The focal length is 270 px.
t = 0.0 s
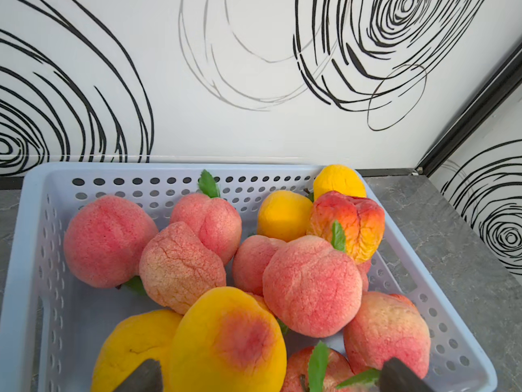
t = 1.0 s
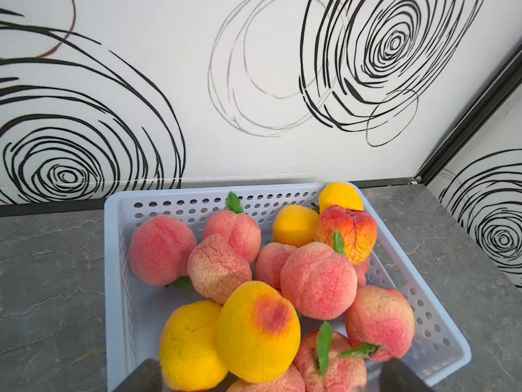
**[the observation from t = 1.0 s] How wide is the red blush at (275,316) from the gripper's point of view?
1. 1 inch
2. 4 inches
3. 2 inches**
1

